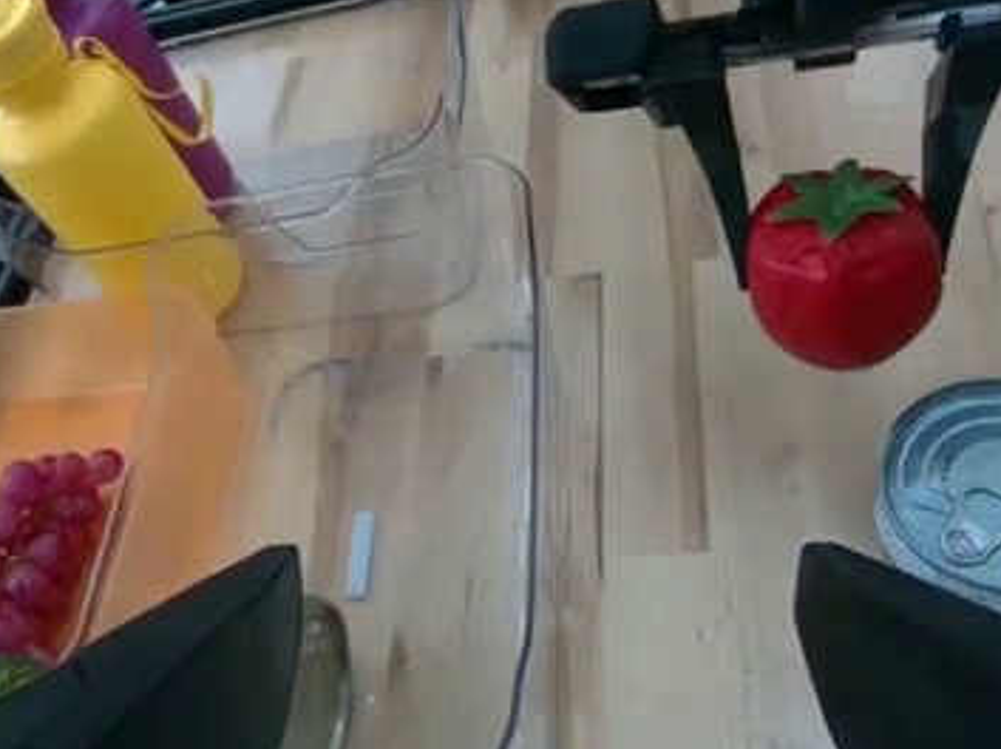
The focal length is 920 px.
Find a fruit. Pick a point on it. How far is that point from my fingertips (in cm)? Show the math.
Where the fingertips would meet: pixel (558, 577), depth ≈ 11.0 cm
Fruit: pixel (840, 259), depth ≈ 28.9 cm
Ahead = object depth − fingertip depth = 28.9 − 11.0 = 17.9 cm
Right of the fingertips ≈ 10.6 cm
Down from the fingertips ≈ -6.8 cm
Distance = √(ahead² + right² + down²) = √(17.9² + 10.6² + (-6.8)²) = 21.9 cm
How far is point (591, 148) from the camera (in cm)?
51.4
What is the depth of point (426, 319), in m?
0.475
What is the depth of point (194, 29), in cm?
68.5
